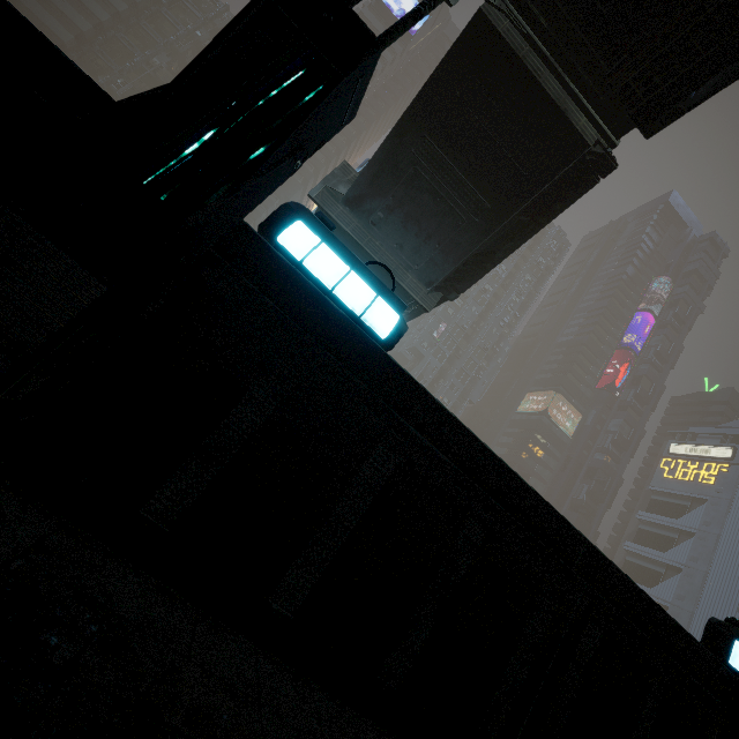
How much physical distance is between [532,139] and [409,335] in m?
68.2

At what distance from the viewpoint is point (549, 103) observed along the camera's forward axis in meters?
9.14

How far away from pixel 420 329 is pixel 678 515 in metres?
53.0

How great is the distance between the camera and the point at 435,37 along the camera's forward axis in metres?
75.9

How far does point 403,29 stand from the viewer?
97.3 inches

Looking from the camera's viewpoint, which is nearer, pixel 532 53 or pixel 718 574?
pixel 532 53

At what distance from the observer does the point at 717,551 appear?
5275 cm

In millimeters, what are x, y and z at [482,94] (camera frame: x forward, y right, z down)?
(9453, 2880, -7046)

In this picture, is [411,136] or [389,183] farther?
[389,183]

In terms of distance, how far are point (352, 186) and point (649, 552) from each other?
74570 millimetres

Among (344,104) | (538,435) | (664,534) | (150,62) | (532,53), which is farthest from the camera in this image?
(538,435)

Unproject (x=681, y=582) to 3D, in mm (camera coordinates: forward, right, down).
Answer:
(53406, 45145, 30792)

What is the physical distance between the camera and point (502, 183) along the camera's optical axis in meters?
10.4

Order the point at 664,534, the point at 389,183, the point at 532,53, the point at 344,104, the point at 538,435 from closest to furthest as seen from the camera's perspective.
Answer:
the point at 344,104
the point at 532,53
the point at 389,183
the point at 664,534
the point at 538,435

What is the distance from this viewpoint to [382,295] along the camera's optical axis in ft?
9.54

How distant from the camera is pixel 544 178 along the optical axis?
33.0 feet

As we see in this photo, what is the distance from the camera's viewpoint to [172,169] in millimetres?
2064

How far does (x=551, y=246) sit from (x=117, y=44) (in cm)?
8268

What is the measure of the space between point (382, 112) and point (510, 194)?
73.0 m

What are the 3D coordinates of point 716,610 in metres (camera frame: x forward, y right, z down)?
(48.59, 45.63, 31.66)

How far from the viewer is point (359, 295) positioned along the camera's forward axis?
278cm

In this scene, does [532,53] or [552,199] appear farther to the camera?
[552,199]

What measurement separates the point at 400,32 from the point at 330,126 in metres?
0.82
